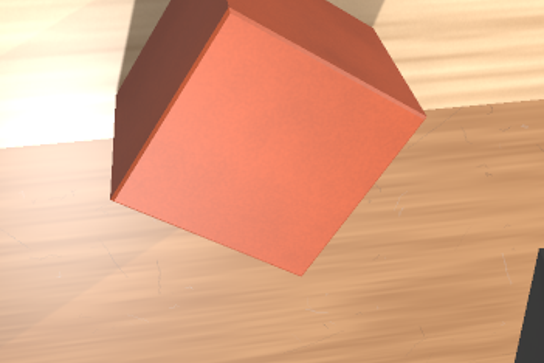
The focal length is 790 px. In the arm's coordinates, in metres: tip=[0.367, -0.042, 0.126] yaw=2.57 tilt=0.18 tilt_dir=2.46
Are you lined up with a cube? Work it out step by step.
Cube: at (258, 112)
Going straight down, the gripper lands at: (206, 93)
Gap right in the image ≈ 0.010 m
Gap up in the image ≈ -0.005 m
Image right, in the arm's axes = (cos(yaw), sin(yaw)) = (cos(2.57), sin(2.57)) = (-0.841, 0.541)
Image up, in the arm's axes = (-sin(yaw), cos(yaw)) = (-0.541, -0.841)
Move = gap right × image right + gap up × image up = 0.010 × (-0.841, 0.541) + (-0.005) × (-0.541, -0.841) = (-0.006, 0.010) m
Goal = tip + move = (0.367, -0.042) + (-0.006, 0.010) = (0.361, -0.032) m
Distance to move = √((-0.006)² + 0.010²) = 0.012 m
Lined up (within 0.02 m)? 0.012 < 0.02, so yes
